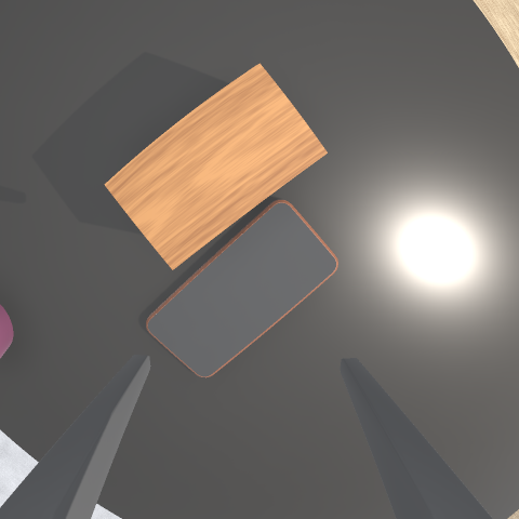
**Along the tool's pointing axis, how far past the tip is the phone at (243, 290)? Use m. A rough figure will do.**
0.15 m along the approach axis.

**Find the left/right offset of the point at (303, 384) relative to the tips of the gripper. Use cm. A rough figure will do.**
Roughly 5 cm to the right for the point at (303, 384).

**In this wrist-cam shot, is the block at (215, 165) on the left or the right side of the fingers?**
Left, that's it.

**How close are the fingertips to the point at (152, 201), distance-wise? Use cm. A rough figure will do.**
roughly 10 cm

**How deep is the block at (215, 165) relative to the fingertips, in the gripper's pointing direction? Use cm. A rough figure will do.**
Estimated 8 cm.

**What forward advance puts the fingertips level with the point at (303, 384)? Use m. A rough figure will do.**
Around 0.16 m to go.

